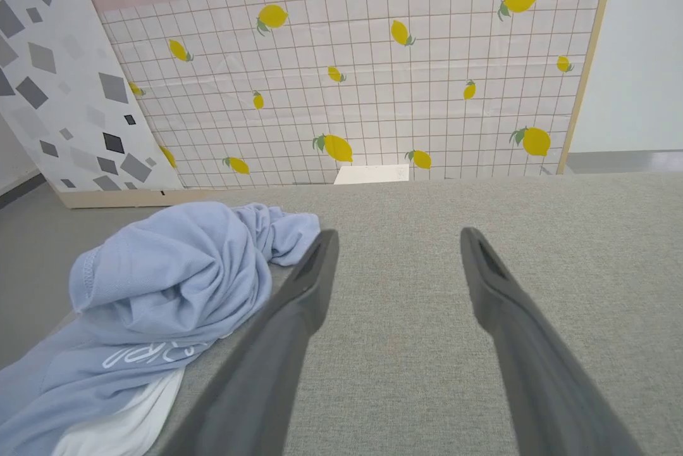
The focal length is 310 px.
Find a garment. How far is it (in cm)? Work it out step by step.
Position in the image: (173, 272)
Endpoints: (71, 269), (186, 366)
Size in pixels = sqrt((186 - 71)^2 + (366 - 269)^2) = 150 px
Real size: about 10.8 cm
Distance = focal length * real size / size in pixels = 310 * 10.8 / 150 = 22.3 cm
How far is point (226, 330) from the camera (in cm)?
23.5
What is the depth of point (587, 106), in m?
0.99
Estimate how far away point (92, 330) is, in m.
0.20
